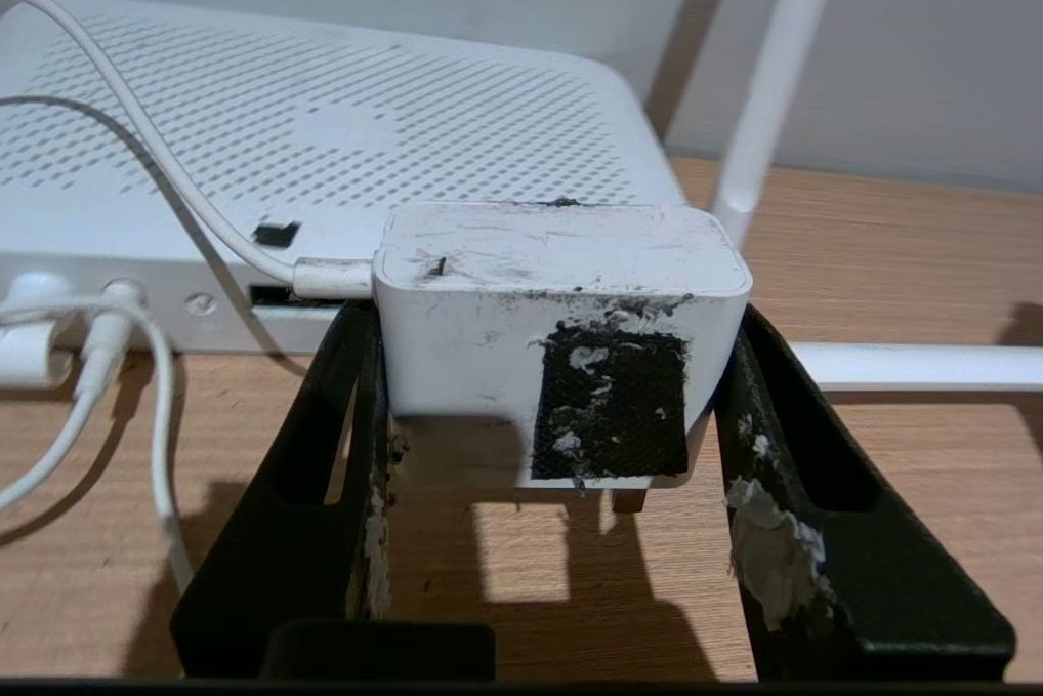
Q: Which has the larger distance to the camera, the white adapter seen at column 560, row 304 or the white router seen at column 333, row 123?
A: The white router lies farther out.
